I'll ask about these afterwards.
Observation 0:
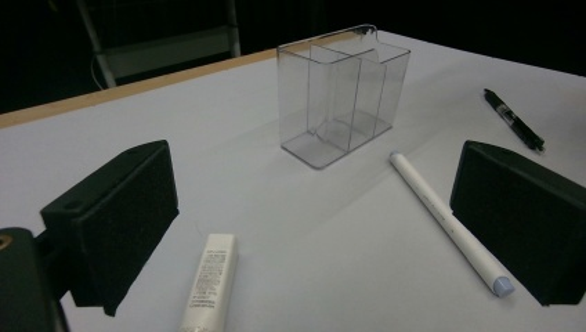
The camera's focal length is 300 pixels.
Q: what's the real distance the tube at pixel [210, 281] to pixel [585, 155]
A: Going straight from the tube at pixel [210, 281] to pixel [585, 155] covers 37.3 centimeters.
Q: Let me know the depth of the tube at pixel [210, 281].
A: The tube at pixel [210, 281] is at a depth of 17.3 centimeters.
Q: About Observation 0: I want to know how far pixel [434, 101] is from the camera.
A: Pixel [434, 101] sits 40.2 centimeters from the camera.
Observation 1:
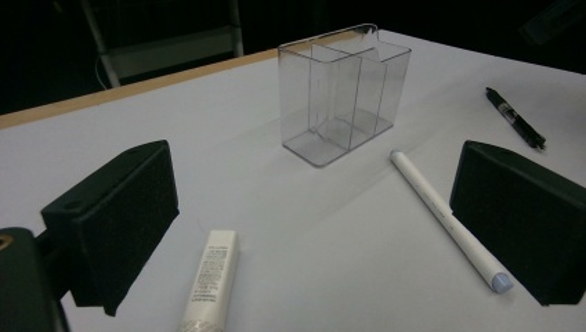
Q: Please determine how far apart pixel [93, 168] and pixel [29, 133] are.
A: The segment joining pixel [93, 168] and pixel [29, 133] has a length of 12.6 centimeters.
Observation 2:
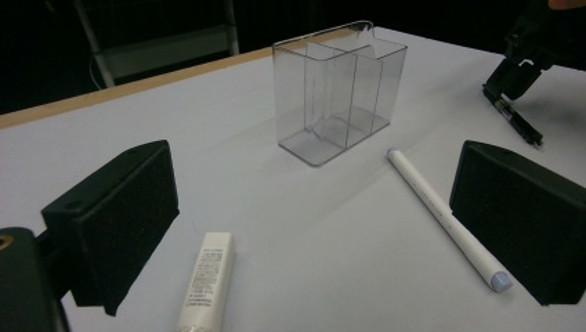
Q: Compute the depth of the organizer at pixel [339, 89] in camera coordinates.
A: Along the camera's viewing axis, the organizer at pixel [339, 89] is 24.8 centimeters out.
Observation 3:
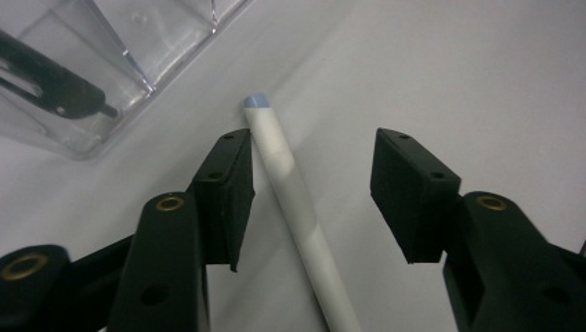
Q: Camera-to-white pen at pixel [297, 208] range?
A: The camera is separated from the white pen at pixel [297, 208] by 12.6 centimeters.
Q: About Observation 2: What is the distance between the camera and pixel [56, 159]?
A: The photo places pixel [56, 159] at a depth of 30.3 centimeters.
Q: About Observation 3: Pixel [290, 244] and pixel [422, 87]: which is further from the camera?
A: For pixel [290, 244] versus pixel [422, 87], the deeper object is pixel [422, 87].
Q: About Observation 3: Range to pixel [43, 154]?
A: Looking through the camera, pixel [43, 154] is about 12.4 centimeters away.
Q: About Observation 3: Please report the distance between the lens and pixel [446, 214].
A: The camera is separated from pixel [446, 214] by 7.7 centimeters.
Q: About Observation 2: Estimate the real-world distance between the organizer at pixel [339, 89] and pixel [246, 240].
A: In the real scene, the organizer at pixel [339, 89] and pixel [246, 240] are separated by 14.1 centimeters, point to point.
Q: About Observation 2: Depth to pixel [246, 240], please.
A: From where the picture was taken, pixel [246, 240] is about 22.0 centimeters away.
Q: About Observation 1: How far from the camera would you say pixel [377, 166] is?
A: The scene depth at pixel [377, 166] is 29.1 centimeters.
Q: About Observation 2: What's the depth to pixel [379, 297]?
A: Judging by eye, pixel [379, 297] is 18.4 centimeters from the camera.
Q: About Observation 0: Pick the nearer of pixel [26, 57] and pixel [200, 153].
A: Checking pixel [26, 57] against pixel [200, 153], the one with less depth is pixel [200, 153].
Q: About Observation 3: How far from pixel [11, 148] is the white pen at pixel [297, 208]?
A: The white pen at pixel [297, 208] and pixel [11, 148] sit about 12.0 centimeters from each other.
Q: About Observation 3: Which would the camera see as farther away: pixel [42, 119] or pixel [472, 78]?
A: Of pixel [42, 119] and pixel [472, 78], the one with the larger depth is pixel [472, 78].
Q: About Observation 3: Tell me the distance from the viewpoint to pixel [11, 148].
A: Pixel [11, 148] is at a depth of 12.3 centimeters.
